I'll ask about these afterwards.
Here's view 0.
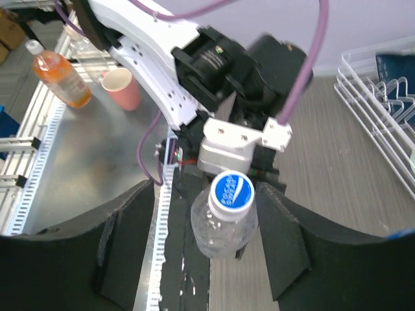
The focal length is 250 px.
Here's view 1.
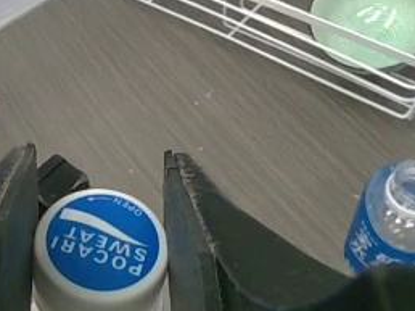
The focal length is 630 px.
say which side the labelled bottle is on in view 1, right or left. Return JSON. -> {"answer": "right"}
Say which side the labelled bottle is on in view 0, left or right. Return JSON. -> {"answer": "left"}
